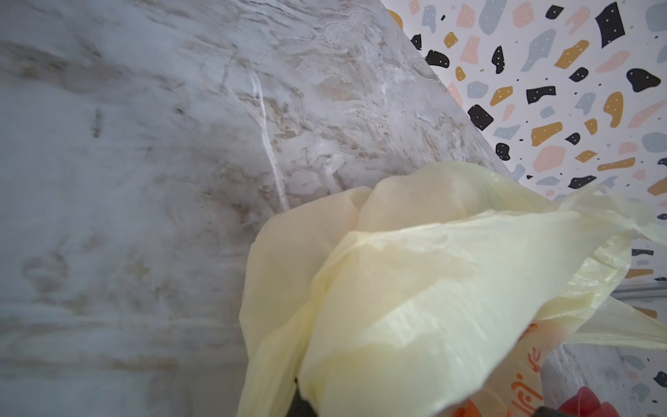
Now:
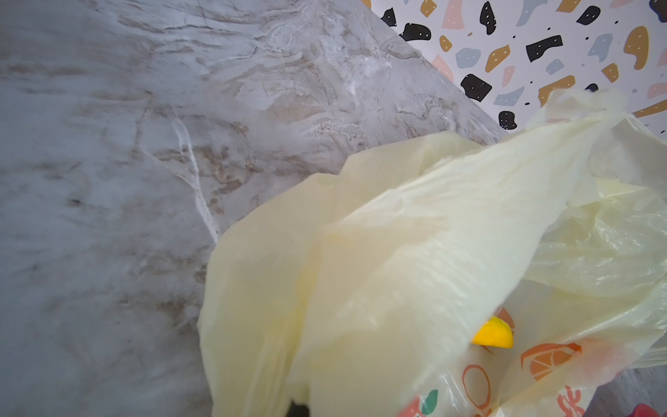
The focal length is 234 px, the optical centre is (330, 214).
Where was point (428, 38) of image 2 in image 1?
[447, 66]
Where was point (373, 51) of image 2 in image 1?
[402, 64]
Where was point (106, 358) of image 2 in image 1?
[193, 229]
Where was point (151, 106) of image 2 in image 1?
[236, 57]
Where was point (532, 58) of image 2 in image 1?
[529, 101]
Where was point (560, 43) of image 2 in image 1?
[553, 93]
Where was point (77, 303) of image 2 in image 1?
[176, 184]
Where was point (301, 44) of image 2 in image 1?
[348, 42]
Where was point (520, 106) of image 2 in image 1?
[515, 141]
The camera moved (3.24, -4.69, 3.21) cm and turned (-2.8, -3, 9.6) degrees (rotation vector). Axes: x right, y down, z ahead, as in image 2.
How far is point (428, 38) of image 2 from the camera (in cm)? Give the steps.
In image 1: (447, 66)
Lens distortion: small, but non-square pixels can throw off triangulation
Depth: about 39.5 cm
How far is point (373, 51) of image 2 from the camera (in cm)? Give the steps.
In image 1: (402, 64)
Lens distortion: small, but non-square pixels can throw off triangulation
Depth: about 31.1 cm
